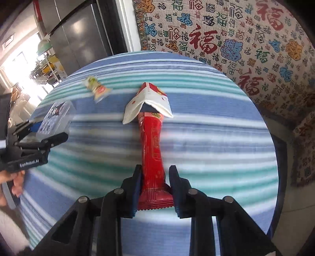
1. Length of the straight line joining the round table at <226, 154> and the spot at pixel <71, 123> in centimeters?
Straight line: 25.3 centimetres.
2. For this image, is the camera closer to the spot at pixel <247, 117> or not, when compared with the spot at pixel <200, 176>?
no
3. What's the 3D distance the spot at pixel <247, 117> to the spot at pixel <200, 176> in centimeters?
Close to 13.6 centimetres.
4. Depth to the round table at <226, 154>, please. Measure in centimeters.
Somewhere near 13.3 centimetres.
5. Estimate depth: the spot at pixel <103, 148>. Measure in centimeters.
Roughly 15.2 centimetres from the viewpoint.
